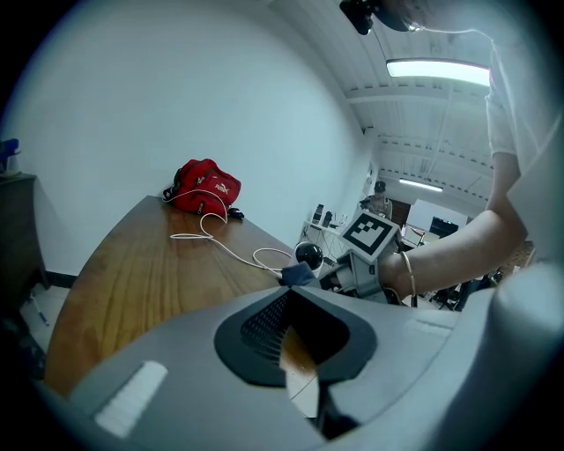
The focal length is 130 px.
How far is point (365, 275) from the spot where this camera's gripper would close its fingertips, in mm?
92

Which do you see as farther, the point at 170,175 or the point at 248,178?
the point at 248,178

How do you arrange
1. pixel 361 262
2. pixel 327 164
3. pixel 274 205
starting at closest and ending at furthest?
pixel 361 262 < pixel 274 205 < pixel 327 164

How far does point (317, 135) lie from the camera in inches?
52.99

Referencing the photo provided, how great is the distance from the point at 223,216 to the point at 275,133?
33.35 inches

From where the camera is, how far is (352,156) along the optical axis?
202.9 centimetres

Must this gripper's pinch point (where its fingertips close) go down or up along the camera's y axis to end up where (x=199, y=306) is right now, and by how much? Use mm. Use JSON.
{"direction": "down", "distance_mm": 70}

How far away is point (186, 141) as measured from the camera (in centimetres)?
63.2

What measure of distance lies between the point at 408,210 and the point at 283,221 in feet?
17.42

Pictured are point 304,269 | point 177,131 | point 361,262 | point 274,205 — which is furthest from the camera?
point 274,205

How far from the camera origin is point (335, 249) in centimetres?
231.8

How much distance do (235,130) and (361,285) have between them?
108.6 cm

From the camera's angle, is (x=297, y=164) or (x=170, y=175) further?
(x=297, y=164)

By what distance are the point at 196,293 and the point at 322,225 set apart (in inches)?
64.47

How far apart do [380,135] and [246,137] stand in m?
2.96

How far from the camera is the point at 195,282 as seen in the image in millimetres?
204

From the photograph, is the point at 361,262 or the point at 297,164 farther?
the point at 297,164

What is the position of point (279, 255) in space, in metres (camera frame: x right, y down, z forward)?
(-0.017, 0.109, 0.457)

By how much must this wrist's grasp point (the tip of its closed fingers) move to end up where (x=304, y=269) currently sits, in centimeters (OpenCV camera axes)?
(2.8, 3.0, 12.0)

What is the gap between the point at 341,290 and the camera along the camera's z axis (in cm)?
16.5

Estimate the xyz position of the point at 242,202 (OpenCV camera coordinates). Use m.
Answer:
(-0.339, -0.177, 1.045)

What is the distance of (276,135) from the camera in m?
1.02

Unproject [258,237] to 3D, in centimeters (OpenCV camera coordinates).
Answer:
(-11.3, 5.9, 57.2)

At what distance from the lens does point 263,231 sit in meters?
0.69

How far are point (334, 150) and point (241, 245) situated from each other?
1.83 meters

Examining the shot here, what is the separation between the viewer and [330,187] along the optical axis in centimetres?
184.2

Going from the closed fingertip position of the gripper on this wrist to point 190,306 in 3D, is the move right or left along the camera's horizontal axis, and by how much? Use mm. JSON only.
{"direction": "left", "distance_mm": 145}
